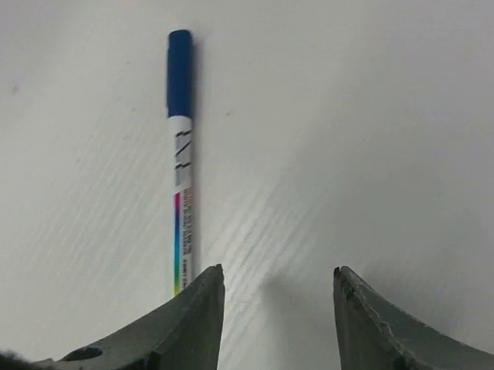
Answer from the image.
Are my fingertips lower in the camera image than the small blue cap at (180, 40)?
Yes.
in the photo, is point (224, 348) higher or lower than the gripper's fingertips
In the photo, point (224, 348) appears lower than the gripper's fingertips.
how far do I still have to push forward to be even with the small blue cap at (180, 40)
Roughly 107mm ahead of the tips.
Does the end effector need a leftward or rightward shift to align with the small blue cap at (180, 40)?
Left!
